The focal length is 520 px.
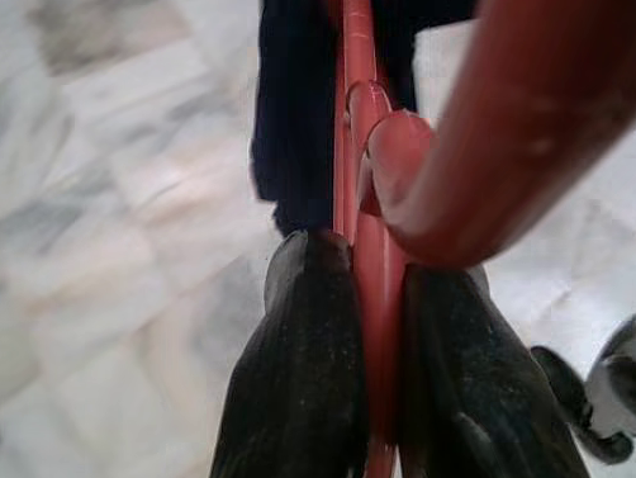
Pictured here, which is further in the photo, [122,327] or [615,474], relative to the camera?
[122,327]

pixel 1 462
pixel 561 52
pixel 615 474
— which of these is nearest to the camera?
pixel 561 52

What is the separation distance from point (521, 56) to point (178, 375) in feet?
3.00

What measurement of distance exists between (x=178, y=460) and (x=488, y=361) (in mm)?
913

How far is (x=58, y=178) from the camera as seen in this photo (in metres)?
1.05

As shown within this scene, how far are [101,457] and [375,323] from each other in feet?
3.14

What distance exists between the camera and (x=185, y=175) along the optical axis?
101.3 centimetres

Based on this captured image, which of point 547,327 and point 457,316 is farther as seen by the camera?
point 547,327

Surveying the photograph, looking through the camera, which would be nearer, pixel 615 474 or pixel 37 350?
pixel 615 474

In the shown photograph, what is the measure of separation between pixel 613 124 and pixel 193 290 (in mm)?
919

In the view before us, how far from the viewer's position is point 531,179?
2.95 inches

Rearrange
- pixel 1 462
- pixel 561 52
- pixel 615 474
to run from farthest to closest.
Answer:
pixel 1 462, pixel 615 474, pixel 561 52

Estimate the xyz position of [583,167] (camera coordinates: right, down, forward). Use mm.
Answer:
(39, -10, 74)

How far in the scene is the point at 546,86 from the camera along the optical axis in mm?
65

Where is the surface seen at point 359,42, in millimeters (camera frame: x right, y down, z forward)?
(11, -52, 135)

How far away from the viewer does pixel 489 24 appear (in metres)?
0.07

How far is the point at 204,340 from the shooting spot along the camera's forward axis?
913 mm

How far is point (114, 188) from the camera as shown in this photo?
1.02 m

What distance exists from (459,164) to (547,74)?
0.065 feet

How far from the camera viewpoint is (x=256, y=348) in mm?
65

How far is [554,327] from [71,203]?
91.4 centimetres

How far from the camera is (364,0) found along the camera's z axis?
0.15m

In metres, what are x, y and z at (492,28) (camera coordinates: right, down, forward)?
(0.024, -0.029, 0.069)
